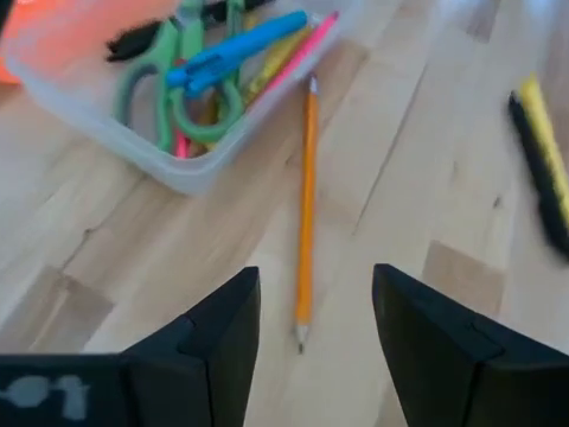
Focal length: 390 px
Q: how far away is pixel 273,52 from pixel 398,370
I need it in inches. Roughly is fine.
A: 10 in
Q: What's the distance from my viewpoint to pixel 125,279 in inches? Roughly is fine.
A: 7 in
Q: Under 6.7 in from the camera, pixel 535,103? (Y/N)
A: N
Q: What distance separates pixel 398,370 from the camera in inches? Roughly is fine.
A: 3 in
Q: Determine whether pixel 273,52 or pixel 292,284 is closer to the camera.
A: Pixel 292,284
